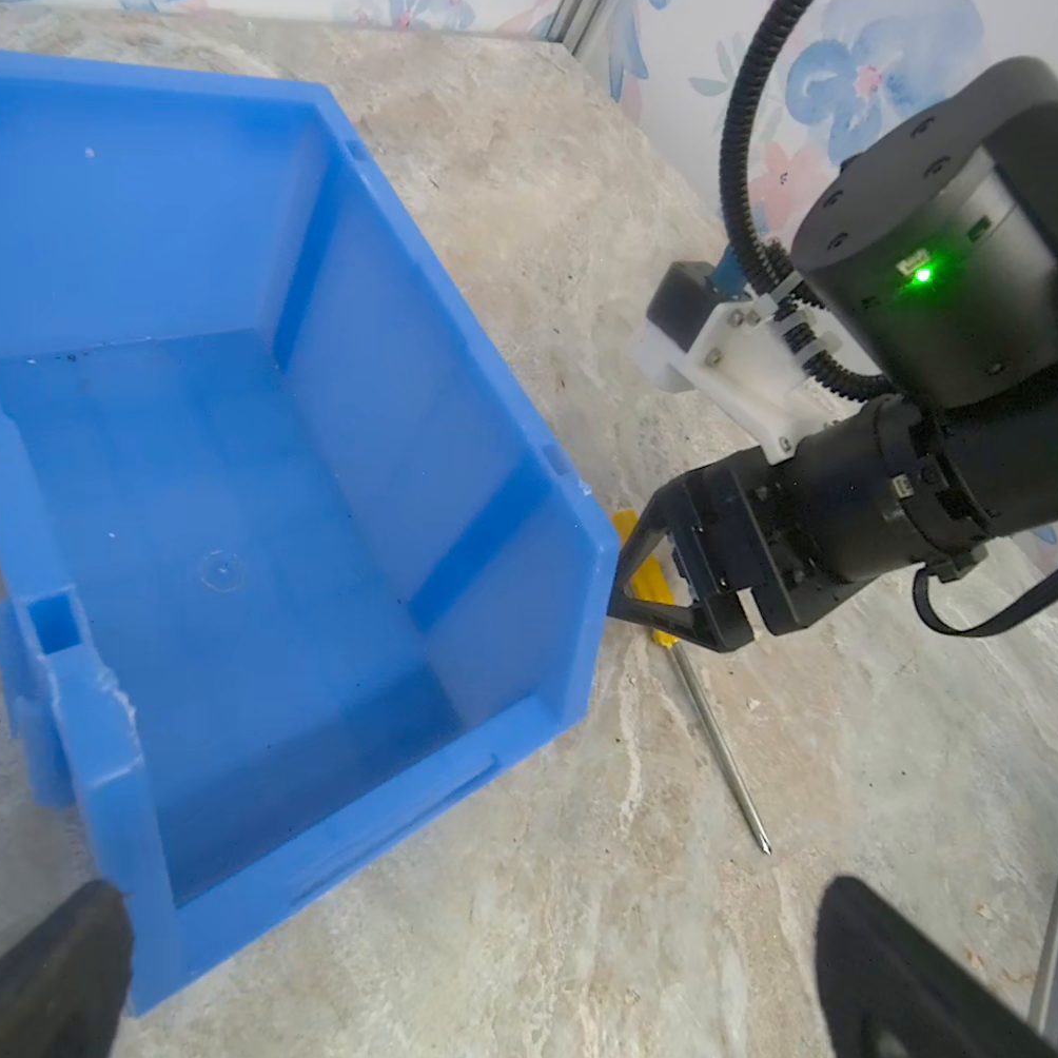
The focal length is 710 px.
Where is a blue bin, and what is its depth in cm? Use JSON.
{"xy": [304, 540], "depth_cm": 29.5}
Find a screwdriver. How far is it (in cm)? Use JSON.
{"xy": [648, 584], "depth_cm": 33.0}
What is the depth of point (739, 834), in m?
0.32
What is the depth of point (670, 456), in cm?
42.9
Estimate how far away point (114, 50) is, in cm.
40.2
